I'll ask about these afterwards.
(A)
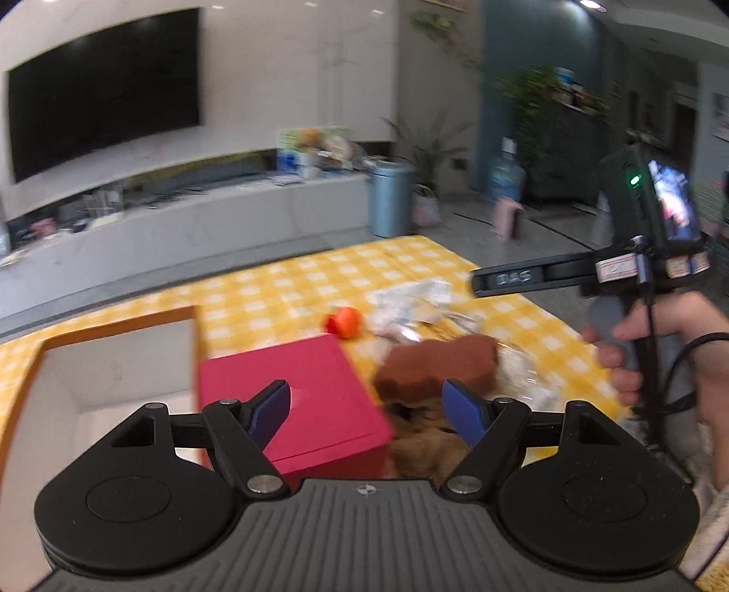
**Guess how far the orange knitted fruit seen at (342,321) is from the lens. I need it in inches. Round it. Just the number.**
17

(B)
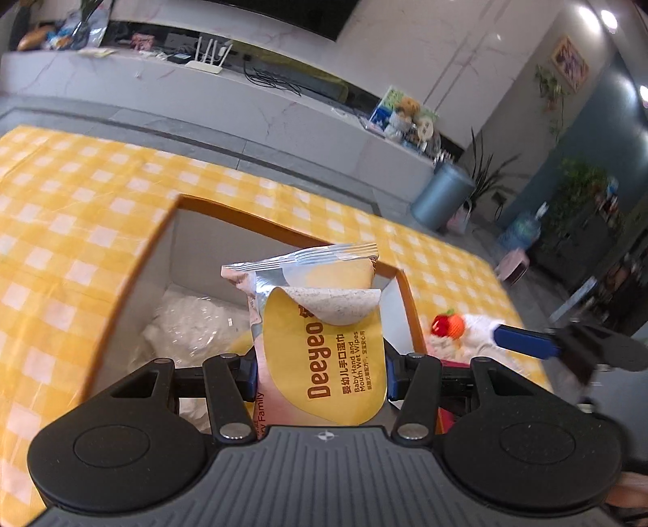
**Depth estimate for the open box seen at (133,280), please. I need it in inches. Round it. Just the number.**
6

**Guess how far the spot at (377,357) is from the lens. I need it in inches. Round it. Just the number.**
5

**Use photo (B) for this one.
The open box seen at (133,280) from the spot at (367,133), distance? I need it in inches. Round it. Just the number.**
64

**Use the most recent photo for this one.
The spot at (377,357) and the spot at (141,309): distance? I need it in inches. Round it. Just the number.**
7

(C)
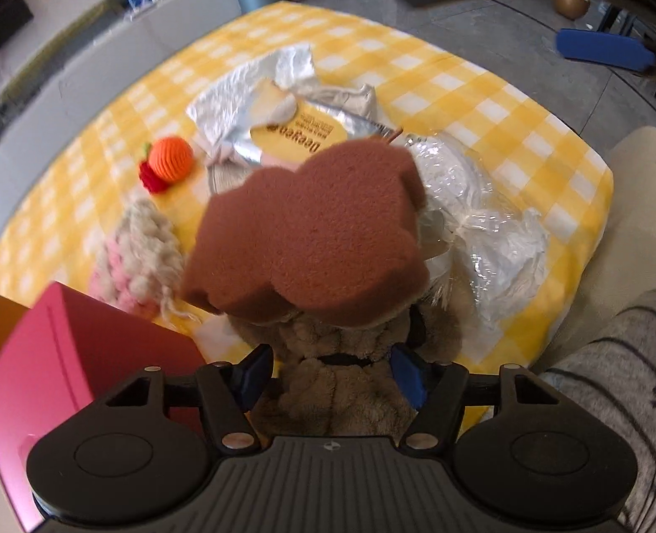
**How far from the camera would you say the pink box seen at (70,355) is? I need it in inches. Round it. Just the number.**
3

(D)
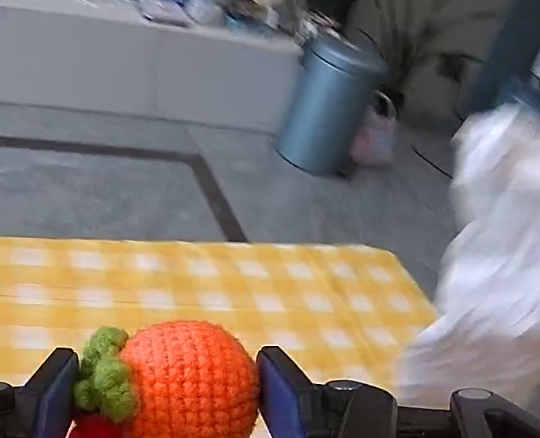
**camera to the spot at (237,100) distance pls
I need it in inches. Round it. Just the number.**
73

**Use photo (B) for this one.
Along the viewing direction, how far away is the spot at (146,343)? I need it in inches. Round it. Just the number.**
7

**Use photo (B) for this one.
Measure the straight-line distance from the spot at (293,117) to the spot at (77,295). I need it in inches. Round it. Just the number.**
59

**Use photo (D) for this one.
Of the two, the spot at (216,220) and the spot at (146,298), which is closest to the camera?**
spot at (146,298)

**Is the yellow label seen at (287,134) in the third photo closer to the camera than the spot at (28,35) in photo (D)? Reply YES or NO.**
YES

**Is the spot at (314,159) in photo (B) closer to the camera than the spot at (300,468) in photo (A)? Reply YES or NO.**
NO

